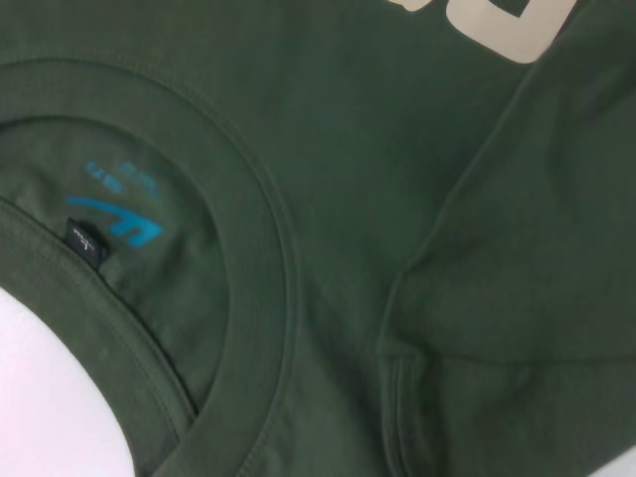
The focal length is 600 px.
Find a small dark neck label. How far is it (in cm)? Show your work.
Pixel: (82, 238)
Edge pixels: (66, 224), (105, 259)
Size in the image = √((105 - 66)² + (259 - 224)²) = 52 px
Real size ≈ 1.9 cm
Depth = focal length · real size / size in the image = 600 · 1.9 / 52 = 21.9 cm
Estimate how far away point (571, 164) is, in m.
0.19
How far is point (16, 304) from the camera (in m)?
0.22
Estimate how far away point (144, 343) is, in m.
0.21
